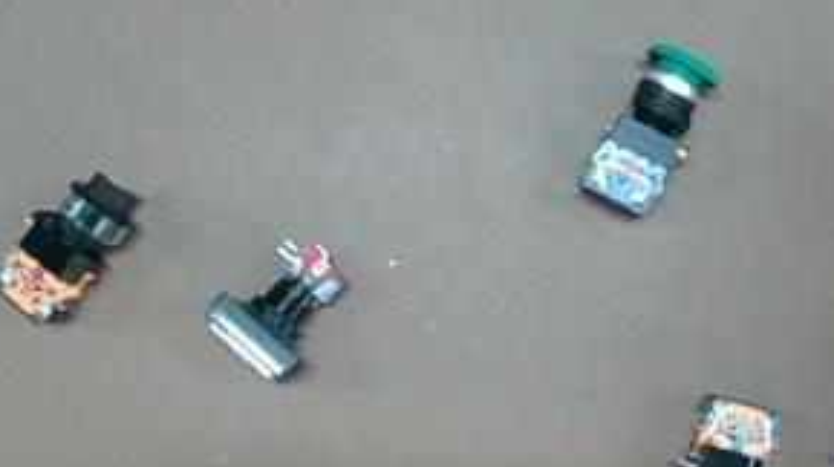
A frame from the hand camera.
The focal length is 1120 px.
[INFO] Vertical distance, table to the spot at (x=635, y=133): 2 centimeters
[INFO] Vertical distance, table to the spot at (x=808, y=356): 0 centimeters
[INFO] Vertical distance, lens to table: 56 centimeters
